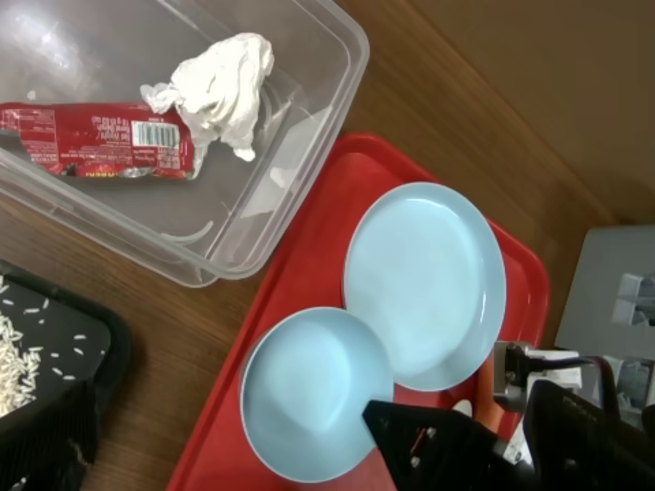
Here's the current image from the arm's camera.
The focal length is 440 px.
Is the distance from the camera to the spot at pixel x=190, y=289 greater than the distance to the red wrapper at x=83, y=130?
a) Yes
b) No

a

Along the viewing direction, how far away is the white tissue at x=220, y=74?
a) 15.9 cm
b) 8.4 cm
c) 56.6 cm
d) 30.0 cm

d

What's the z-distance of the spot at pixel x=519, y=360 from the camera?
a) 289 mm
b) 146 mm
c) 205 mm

a

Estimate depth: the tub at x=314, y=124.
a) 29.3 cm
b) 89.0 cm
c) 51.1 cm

a

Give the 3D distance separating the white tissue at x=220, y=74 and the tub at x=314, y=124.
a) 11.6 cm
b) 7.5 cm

b

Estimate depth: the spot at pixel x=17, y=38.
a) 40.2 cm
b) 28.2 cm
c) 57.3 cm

b

